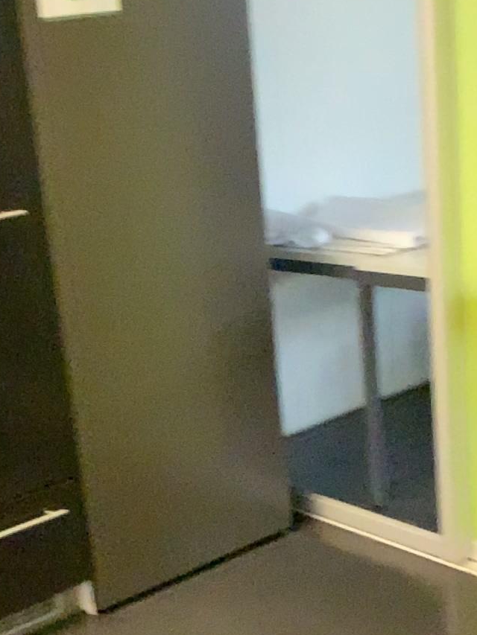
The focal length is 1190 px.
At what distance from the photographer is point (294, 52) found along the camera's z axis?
13.2 ft

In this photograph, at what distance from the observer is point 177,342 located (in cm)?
303

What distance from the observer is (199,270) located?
3050mm

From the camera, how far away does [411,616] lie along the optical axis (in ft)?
9.29

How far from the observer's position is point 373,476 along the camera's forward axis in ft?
12.2

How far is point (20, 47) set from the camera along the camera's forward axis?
2.61 meters

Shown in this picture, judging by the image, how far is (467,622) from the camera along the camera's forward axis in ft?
9.12

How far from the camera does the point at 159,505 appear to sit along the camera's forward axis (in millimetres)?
3057

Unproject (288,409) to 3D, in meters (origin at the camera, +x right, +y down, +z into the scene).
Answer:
(0.17, 0.32, 4.11)

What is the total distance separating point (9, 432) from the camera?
2726 millimetres

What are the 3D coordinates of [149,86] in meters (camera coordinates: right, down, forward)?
(-0.22, -0.56, 2.88)
